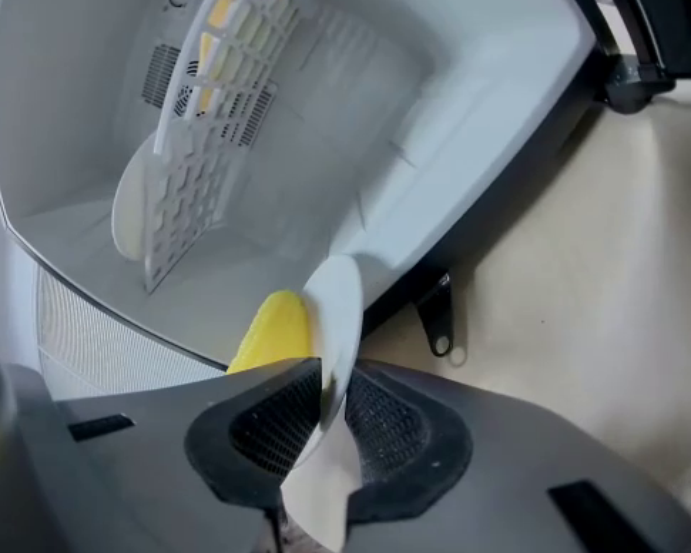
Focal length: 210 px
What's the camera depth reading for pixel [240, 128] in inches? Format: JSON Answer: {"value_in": 7.9}
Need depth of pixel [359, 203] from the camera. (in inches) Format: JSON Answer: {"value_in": 8.0}
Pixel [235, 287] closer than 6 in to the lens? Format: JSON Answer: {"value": false}
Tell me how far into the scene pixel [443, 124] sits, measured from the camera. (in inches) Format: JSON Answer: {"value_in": 4.9}
